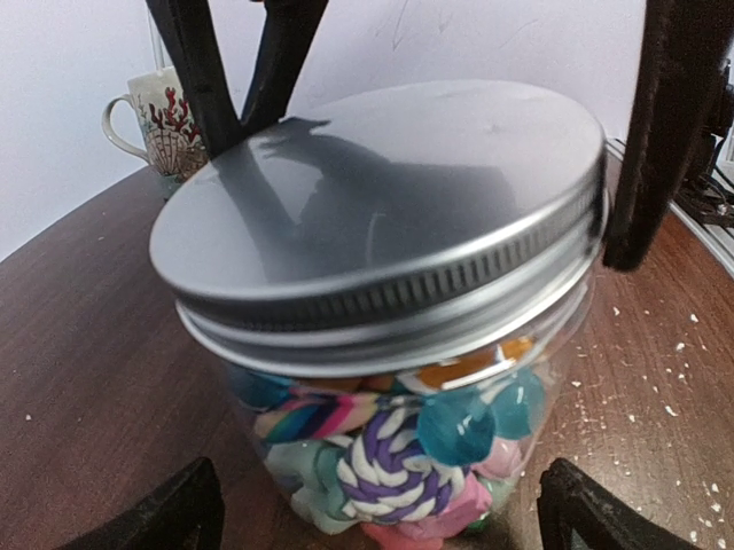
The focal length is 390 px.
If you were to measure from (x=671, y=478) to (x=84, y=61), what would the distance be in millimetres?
734

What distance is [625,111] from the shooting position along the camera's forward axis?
484mm

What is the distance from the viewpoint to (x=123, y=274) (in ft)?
0.812

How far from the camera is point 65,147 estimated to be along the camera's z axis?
0.396 meters

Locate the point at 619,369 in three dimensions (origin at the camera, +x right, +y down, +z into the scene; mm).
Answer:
(110, 37, 149)

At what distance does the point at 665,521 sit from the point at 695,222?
29.4cm

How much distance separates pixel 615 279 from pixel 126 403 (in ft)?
0.901

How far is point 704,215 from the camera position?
10.29 inches

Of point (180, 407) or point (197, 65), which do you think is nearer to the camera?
point (197, 65)

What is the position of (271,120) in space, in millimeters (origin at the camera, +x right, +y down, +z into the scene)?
(-32, -50, 107)

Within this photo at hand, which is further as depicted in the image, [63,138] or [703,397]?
[63,138]

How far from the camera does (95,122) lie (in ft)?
1.444

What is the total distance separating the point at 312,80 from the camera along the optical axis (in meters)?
0.564

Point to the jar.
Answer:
[538, 424]

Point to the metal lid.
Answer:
(379, 195)

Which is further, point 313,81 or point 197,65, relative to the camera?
point 313,81

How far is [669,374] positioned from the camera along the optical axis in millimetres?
142

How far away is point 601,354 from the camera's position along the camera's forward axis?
6.20 inches

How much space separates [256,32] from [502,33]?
394 millimetres
